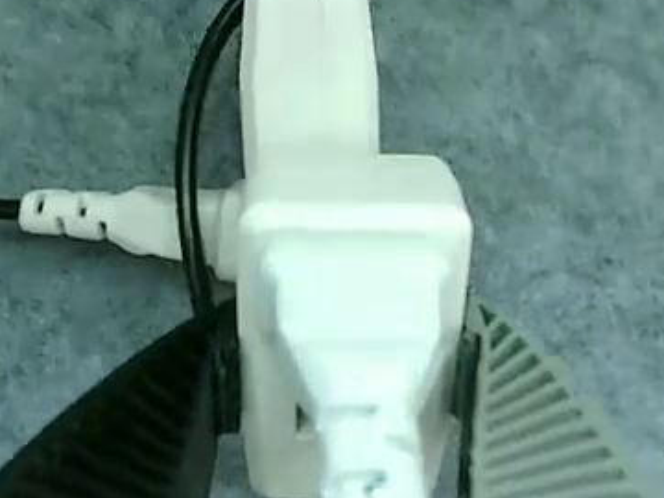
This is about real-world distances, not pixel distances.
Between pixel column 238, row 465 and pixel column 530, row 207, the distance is 7.3 centimetres.
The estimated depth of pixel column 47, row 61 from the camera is 15.6 centimetres.
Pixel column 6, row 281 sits 15.7 centimetres from the camera.
